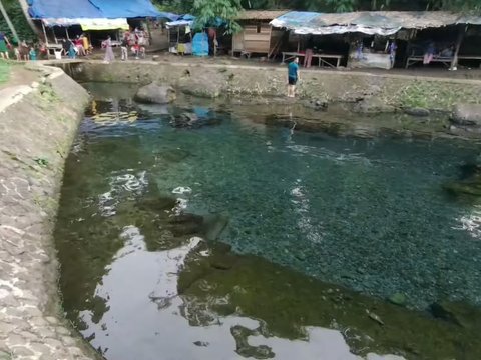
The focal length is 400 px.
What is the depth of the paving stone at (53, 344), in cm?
670.5
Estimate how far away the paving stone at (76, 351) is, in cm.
681.2
